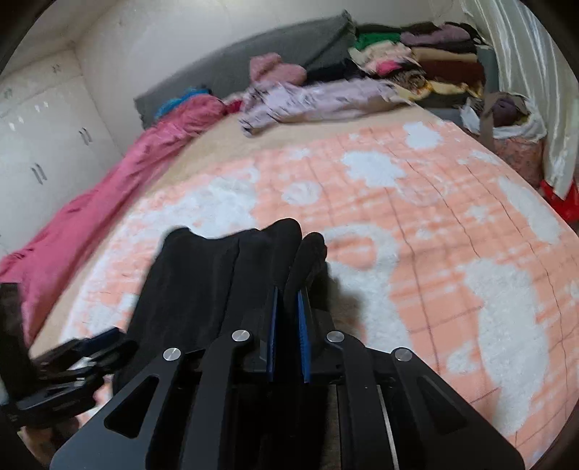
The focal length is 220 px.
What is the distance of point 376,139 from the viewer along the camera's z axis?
414mm

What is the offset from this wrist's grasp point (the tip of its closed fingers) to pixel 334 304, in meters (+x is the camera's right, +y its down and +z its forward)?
(0.041, 0.024, 0.062)

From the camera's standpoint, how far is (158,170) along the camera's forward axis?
2.760 ft

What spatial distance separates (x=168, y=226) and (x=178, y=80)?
191.5 centimetres

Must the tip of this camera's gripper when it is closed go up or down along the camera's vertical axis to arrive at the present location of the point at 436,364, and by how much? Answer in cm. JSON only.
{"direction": "down", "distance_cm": 5.9}

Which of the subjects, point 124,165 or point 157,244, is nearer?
point 157,244

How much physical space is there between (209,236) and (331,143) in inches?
12.96

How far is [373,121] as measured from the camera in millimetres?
502

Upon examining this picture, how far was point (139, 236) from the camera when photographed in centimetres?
44.2

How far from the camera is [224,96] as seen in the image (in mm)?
1533

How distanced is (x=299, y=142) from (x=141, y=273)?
1.516ft

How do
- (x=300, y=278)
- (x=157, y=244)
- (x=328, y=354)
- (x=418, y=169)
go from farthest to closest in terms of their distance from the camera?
1. (x=157, y=244)
2. (x=418, y=169)
3. (x=300, y=278)
4. (x=328, y=354)

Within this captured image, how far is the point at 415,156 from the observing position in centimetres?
32.5

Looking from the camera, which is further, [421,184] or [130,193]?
[130,193]

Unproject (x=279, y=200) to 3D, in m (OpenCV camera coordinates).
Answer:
(-0.012, -0.058, 0.345)

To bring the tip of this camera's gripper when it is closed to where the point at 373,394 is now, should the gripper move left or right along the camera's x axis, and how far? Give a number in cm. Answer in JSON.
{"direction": "right", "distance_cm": 2.1}

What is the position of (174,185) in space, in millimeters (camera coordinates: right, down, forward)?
(-343, -158, 601)

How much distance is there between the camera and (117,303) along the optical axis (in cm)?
28.9

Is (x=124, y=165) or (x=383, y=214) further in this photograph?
(x=124, y=165)

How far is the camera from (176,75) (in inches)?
56.84

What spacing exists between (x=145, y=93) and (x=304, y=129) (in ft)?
6.817

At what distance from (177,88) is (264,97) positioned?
4.458 ft

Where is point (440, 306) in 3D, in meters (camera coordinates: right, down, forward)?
(0.131, 0.059, 0.150)

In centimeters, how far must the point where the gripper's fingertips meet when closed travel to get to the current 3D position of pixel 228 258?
8.8

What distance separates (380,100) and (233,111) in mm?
1212

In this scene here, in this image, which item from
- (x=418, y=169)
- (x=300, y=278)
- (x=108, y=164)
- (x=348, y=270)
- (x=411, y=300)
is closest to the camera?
(x=300, y=278)

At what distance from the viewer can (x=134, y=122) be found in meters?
1.837
